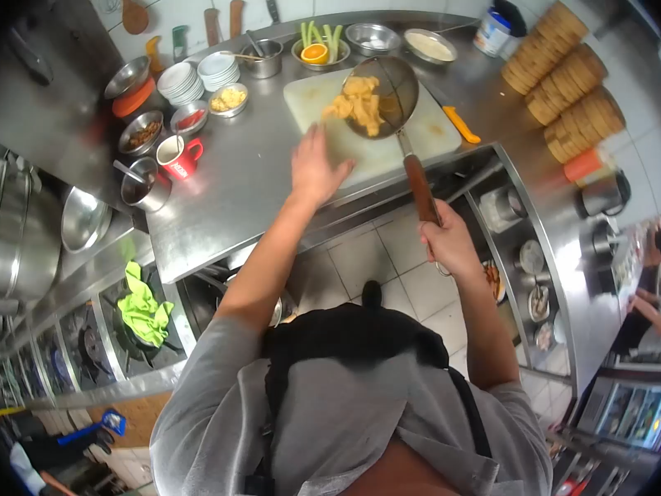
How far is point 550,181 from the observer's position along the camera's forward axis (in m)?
0.678

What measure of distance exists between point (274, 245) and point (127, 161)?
0.480 m

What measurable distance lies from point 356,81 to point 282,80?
32.9cm

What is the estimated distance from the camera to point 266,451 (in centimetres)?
14.2

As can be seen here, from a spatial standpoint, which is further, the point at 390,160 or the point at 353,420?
the point at 390,160

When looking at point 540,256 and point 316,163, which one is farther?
point 540,256

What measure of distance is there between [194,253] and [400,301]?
1.100 metres

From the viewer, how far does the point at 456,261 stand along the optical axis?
1.104ft

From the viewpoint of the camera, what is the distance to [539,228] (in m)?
0.608

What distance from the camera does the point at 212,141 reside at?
1.833 feet

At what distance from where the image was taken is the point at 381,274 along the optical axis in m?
1.370

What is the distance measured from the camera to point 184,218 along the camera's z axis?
0.527m

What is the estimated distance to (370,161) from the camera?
1.753 ft

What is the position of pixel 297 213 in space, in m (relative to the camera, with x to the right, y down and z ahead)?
(-0.053, -0.056, 0.409)

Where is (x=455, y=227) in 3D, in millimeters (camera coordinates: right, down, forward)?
(188, -31, 350)

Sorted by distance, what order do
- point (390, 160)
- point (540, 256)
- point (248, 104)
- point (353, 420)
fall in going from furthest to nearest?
point (540, 256)
point (248, 104)
point (390, 160)
point (353, 420)

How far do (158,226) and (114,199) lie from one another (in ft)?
0.454

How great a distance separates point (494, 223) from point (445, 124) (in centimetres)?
53.8

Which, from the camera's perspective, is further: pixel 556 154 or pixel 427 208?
pixel 556 154

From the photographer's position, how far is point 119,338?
0.567 meters

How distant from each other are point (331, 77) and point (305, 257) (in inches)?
39.31

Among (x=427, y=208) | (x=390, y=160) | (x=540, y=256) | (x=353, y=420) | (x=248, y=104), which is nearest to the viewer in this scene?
(x=353, y=420)

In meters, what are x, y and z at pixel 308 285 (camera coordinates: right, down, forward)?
(-0.117, 0.204, 1.376)
